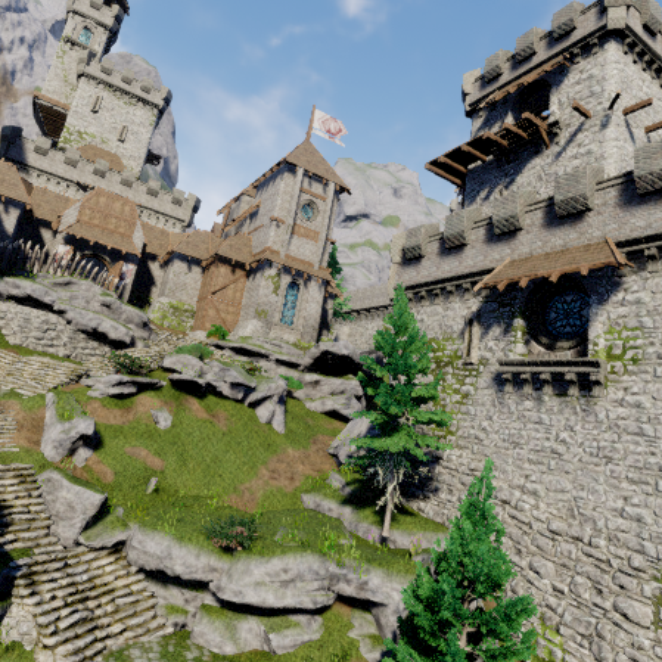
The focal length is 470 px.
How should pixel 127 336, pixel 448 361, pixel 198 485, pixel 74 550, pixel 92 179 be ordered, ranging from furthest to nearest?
pixel 92 179 > pixel 127 336 > pixel 448 361 > pixel 198 485 > pixel 74 550

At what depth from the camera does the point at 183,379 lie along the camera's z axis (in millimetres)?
25177

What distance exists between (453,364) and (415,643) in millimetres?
13421

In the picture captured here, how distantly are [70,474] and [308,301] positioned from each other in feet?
80.4

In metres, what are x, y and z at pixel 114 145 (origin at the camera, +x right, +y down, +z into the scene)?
(-27.49, -23.56, 55.97)

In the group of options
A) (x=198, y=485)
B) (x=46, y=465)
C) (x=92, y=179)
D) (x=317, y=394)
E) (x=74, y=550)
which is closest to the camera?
(x=74, y=550)

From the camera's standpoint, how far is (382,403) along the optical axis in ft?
64.6

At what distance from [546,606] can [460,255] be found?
48.7ft

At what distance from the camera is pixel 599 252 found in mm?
18038

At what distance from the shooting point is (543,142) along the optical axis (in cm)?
2850

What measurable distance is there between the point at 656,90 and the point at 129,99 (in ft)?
184

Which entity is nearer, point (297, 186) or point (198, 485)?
point (198, 485)

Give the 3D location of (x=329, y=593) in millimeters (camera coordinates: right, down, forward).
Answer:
(-126, 8426, 16119)

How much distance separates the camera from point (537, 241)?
20.8 metres

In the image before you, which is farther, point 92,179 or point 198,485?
point 92,179

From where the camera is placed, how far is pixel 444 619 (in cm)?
1134

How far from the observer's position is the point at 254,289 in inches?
1521

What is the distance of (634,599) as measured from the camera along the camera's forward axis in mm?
15641

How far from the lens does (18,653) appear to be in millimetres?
12940

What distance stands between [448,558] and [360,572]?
5389 millimetres

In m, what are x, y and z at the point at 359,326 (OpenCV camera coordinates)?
(2.99, -0.69, 54.02)

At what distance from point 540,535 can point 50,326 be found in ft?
87.6

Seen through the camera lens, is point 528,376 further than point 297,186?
No
